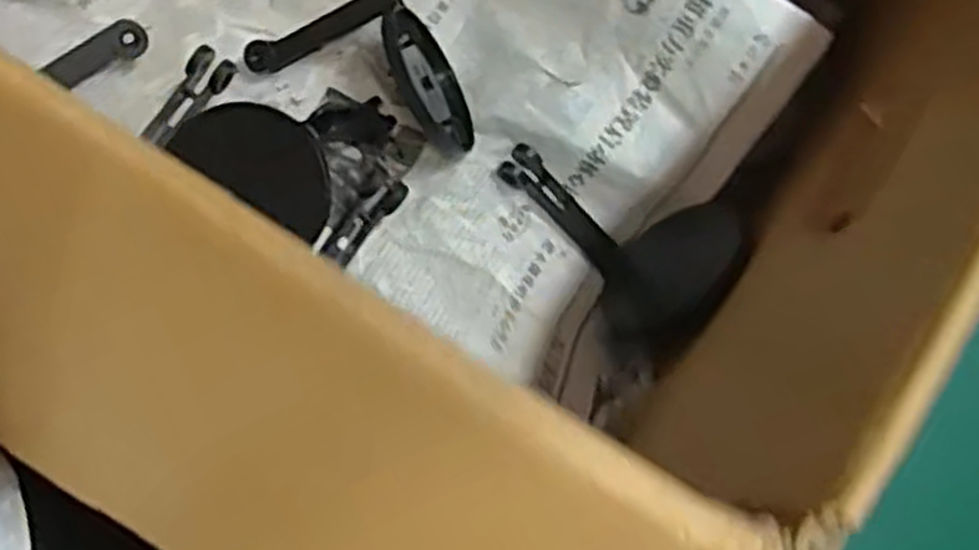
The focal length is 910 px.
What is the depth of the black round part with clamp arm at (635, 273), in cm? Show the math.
Edges: (521, 143), (671, 358)
True size ≈ 16.8 cm
Size in pixels = √((671 - 521)² + (358 - 143)²) = 262 px
Distance = focal length · true size / size in pixels = 910 · 16.8 / 262 = 58.4 cm
